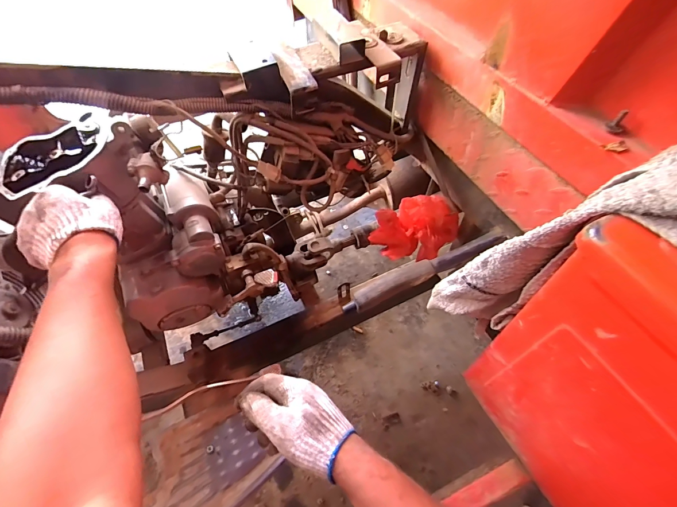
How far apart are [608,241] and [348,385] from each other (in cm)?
81.8

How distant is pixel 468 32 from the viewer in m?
0.47

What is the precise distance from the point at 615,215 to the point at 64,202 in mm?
513

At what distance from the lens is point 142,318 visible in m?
0.53

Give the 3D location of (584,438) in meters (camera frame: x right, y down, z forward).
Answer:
(0.217, 0.163, 0.289)

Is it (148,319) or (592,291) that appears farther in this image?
(148,319)

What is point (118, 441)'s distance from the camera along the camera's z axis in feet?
0.79

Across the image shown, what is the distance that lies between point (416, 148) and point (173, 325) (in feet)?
1.85

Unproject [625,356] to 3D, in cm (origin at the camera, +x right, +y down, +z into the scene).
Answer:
(18.8, 6.7, 21.4)

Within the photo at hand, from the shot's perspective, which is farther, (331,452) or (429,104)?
(429,104)

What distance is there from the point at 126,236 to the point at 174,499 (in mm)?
432

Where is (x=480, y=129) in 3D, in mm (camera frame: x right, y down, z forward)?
(216, -188, 497)

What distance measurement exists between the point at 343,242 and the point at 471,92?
346mm

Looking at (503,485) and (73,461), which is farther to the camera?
(503,485)

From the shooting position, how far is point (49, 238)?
0.36m

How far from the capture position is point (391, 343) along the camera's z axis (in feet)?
3.22

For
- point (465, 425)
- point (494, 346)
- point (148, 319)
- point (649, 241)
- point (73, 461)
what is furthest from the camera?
point (465, 425)

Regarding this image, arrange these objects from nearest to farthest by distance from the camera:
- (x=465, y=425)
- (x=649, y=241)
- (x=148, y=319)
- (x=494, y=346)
1. (x=649, y=241)
2. (x=494, y=346)
3. (x=148, y=319)
4. (x=465, y=425)

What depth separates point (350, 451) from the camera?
32.8cm

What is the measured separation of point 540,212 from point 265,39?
101.2cm

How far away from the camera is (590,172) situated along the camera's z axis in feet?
1.21

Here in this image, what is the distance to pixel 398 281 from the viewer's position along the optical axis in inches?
16.46

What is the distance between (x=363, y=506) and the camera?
12.38 inches
